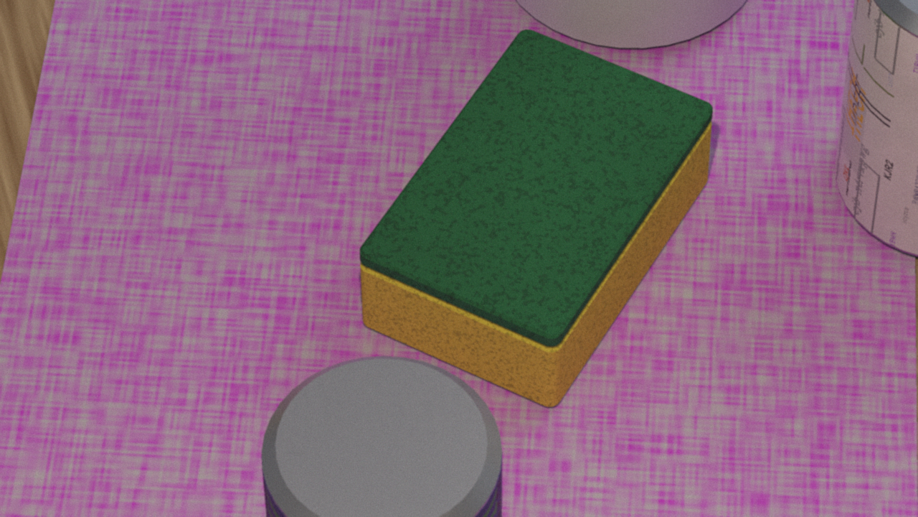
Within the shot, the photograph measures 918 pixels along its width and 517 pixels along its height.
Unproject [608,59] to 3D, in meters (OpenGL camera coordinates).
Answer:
(0.051, 0.068, -1.221)

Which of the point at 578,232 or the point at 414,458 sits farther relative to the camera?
the point at 578,232

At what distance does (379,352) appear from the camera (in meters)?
1.143

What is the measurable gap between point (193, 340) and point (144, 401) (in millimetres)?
28

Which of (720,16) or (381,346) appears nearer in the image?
(381,346)

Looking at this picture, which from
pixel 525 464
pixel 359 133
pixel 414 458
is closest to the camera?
pixel 414 458

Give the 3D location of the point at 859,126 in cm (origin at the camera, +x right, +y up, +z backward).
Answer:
(12.8, 4.2, -114.0)

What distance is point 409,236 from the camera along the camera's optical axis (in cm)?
112.3

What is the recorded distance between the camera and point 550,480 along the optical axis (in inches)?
43.76

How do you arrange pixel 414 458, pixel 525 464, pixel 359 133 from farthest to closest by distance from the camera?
pixel 359 133 > pixel 525 464 > pixel 414 458

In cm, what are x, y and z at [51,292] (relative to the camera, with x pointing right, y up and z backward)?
(-13.3, -1.1, -115.9)

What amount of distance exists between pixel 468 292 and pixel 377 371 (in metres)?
0.127

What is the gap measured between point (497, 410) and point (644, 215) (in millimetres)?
78

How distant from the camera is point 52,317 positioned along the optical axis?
1153 millimetres

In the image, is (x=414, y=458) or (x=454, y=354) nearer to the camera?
(x=414, y=458)

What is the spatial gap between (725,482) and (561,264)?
3.35 inches

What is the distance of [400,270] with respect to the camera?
1.115 m

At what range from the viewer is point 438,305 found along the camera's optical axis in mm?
1117

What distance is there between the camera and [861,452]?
1117 millimetres

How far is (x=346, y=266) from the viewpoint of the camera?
3.823ft

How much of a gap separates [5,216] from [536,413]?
0.637ft

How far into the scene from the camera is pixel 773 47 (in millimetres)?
1224

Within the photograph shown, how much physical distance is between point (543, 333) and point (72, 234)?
174 mm
